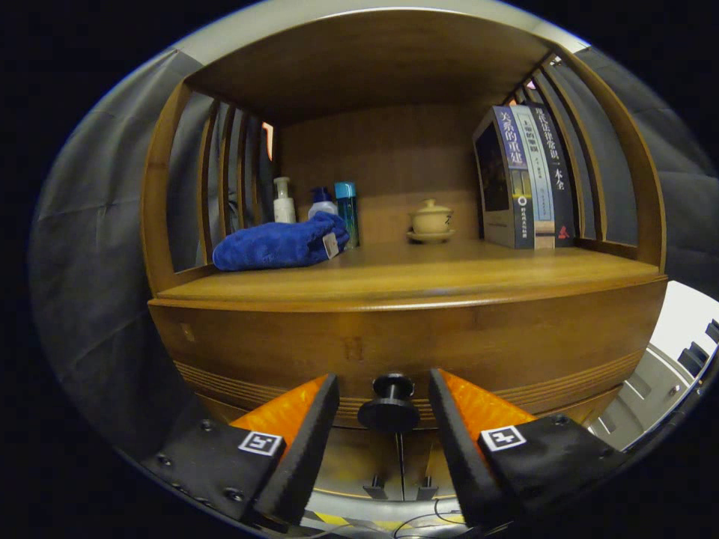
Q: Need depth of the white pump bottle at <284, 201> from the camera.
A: Around 503 millimeters.
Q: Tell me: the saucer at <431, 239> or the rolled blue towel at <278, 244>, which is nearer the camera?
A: That would be the rolled blue towel.
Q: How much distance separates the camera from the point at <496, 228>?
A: Approximately 354 millimeters.
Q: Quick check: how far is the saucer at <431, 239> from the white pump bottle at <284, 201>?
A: 324 millimeters or so.
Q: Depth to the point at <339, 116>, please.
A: The camera is 497 millimeters from the point at <339, 116>.
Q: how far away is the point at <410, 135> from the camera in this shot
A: Somewhere near 473 millimeters.
